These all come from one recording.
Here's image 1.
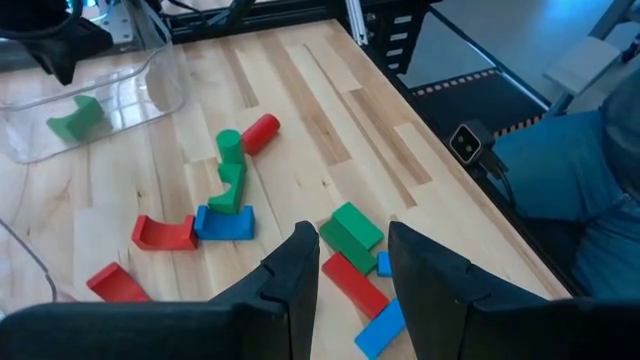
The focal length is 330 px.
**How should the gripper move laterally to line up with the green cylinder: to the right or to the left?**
Left

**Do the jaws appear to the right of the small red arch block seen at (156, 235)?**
Yes

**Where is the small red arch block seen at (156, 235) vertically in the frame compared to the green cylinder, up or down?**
Down

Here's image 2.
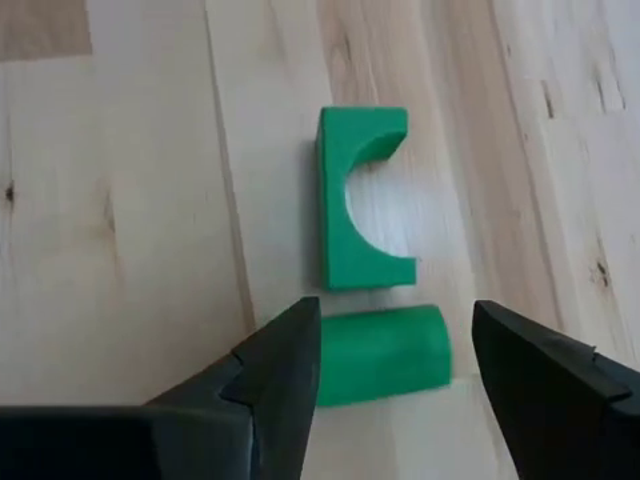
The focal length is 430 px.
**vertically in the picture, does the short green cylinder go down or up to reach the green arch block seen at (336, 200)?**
Up

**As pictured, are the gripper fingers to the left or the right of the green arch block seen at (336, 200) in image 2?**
Right

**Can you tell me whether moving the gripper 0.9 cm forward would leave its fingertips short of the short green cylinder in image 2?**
Yes

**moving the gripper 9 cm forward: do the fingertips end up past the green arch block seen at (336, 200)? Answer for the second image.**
Yes

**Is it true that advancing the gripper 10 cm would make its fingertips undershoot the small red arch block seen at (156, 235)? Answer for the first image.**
Yes

